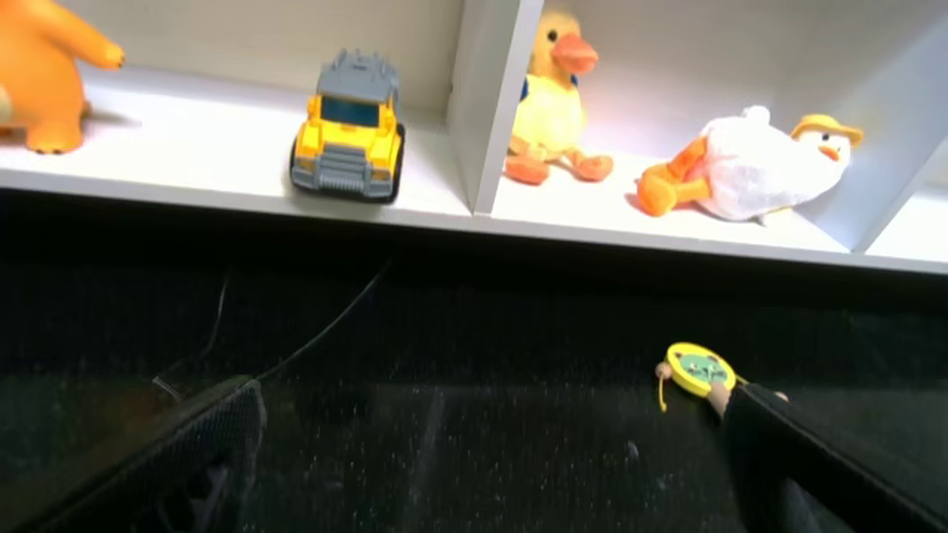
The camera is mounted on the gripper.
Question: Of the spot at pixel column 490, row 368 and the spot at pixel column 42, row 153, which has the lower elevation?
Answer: the spot at pixel column 490, row 368

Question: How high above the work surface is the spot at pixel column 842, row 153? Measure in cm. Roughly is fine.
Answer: about 15 cm

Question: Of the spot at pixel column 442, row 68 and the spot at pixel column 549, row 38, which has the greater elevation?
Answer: the spot at pixel column 549, row 38

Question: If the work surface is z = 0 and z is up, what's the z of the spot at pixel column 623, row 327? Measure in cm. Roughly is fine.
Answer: about 0 cm

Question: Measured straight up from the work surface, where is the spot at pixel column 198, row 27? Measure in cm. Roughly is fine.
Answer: about 12 cm

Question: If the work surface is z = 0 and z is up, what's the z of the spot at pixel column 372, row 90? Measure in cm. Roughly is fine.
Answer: about 15 cm

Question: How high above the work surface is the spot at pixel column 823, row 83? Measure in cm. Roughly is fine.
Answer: about 19 cm

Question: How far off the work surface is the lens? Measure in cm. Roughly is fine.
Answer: about 24 cm

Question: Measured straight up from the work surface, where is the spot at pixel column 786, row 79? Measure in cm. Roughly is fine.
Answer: about 18 cm

